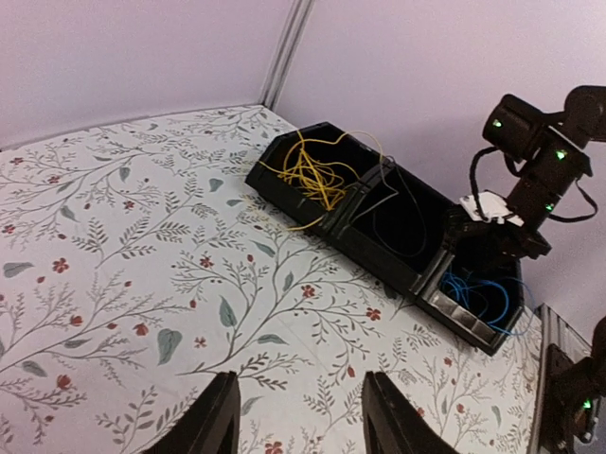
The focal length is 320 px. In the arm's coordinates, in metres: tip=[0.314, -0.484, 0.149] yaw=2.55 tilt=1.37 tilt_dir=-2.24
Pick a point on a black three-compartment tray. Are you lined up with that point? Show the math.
Black three-compartment tray: pixel (394, 240)
Going straight down, the gripper lands: below the image
Offset right in the image ≈ 0.191 m
Offset up in the image ≈ 0.293 m
Image right, in the arm's axes = (cos(yaw), sin(yaw)) = (cos(2.55), sin(2.55)) = (-0.830, 0.558)
Image up, in the arm's axes = (-sin(yaw), cos(yaw)) = (-0.558, -0.830)
Move = offset right × image right + offset up × image up = 0.191 × (-0.830, 0.558) + 0.293 × (-0.558, -0.830) = (-0.322, -0.137) m
New position = tip + move = (0.314, -0.484) + (-0.322, -0.137) = (-0.008, -0.621) m
Length of the move = √((-0.322)² + (-0.137)²) = 0.350 m
Lined up (within 0.02 m)? 0.350 ≥ 0.02, so no
